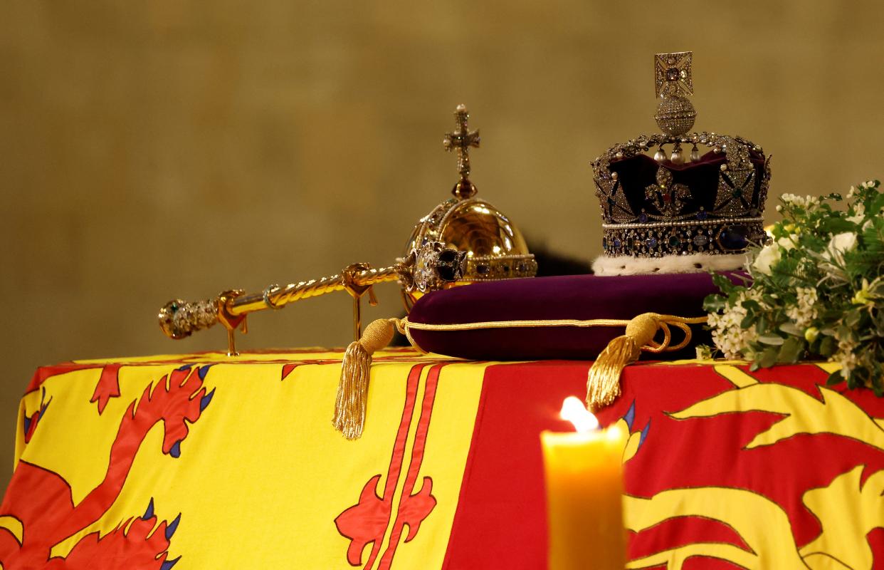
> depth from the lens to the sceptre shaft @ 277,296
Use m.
2.721 metres
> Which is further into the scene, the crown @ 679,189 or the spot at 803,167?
the spot at 803,167
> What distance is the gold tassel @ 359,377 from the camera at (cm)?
225.0 centimetres
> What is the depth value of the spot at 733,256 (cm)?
224.2 centimetres
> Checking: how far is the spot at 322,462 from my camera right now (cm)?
224.0 centimetres
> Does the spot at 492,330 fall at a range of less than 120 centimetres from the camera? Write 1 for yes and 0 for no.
0
